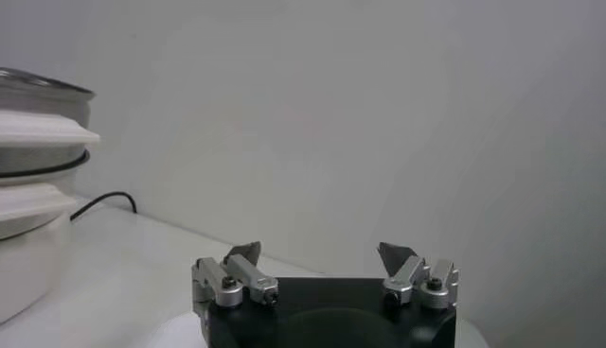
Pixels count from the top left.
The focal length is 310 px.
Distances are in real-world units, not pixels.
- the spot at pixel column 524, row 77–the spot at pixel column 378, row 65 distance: 8 inches.
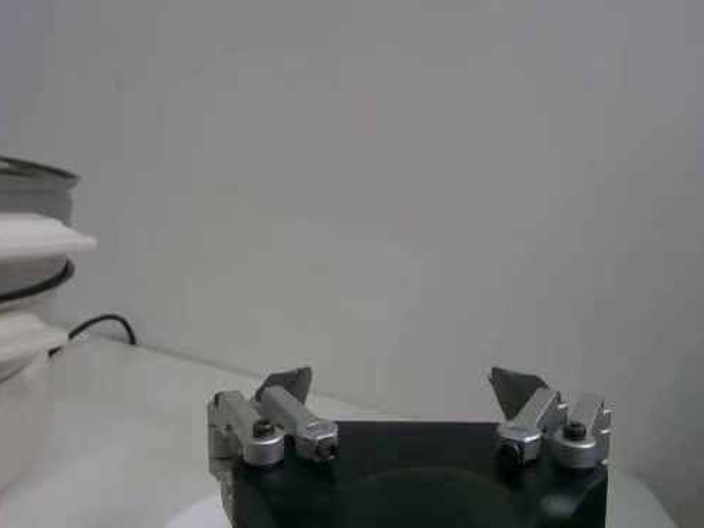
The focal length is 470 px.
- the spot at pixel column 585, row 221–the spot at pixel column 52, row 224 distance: 18 inches.
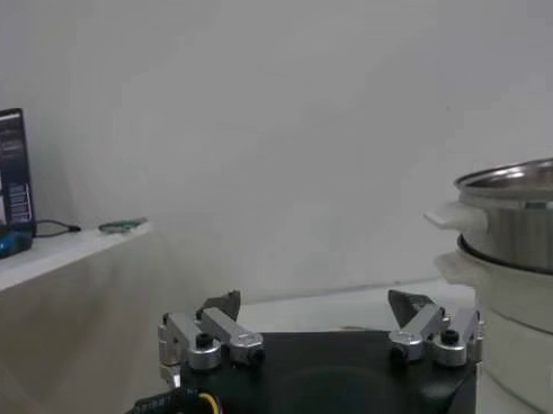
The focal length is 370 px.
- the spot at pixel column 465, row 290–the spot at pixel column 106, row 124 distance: 31 inches.
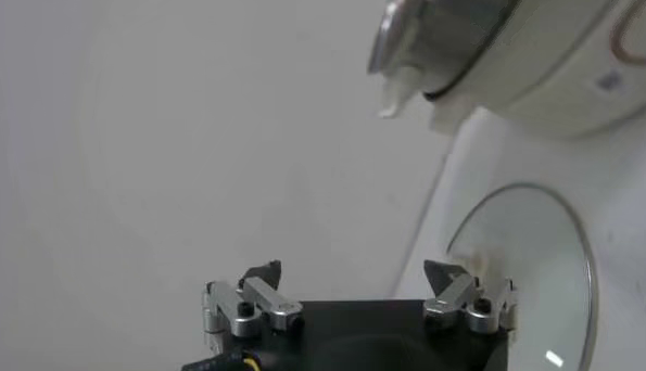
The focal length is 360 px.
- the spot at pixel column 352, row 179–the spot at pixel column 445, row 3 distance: 18 inches.
